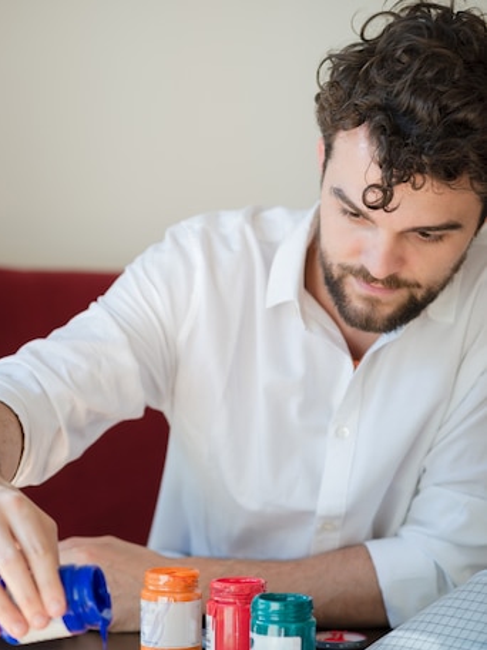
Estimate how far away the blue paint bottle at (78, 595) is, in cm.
101.5
